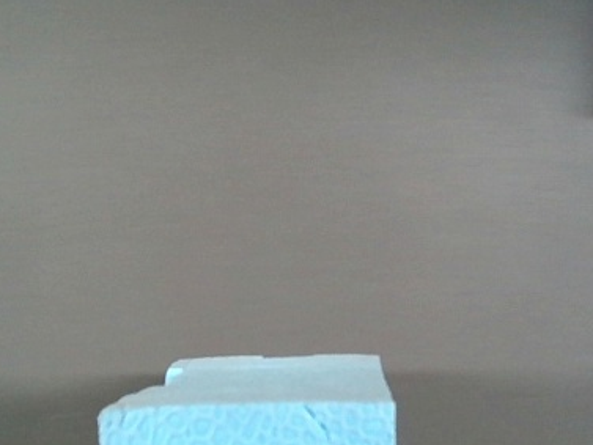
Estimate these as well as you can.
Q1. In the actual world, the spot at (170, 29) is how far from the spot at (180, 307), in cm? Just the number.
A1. 11.8

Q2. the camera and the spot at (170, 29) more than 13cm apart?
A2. yep

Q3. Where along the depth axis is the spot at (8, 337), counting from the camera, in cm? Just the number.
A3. 25.0

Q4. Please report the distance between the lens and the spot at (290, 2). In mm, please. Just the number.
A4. 271

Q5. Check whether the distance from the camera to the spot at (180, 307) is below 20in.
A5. yep

